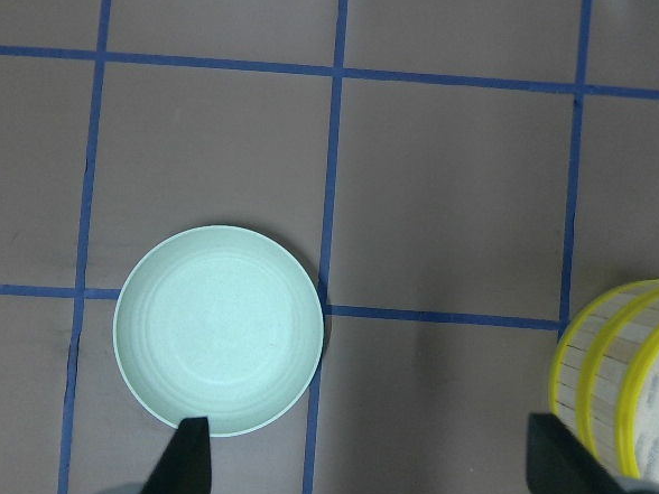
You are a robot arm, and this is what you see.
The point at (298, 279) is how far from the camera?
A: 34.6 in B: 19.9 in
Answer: B
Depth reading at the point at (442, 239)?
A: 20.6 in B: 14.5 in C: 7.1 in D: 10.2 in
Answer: A
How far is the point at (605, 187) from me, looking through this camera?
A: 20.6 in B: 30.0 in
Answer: A
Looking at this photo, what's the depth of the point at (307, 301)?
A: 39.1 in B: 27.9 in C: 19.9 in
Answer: C
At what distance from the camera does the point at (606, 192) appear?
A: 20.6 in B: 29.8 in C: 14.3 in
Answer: A
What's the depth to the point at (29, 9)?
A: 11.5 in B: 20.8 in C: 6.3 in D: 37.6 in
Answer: B
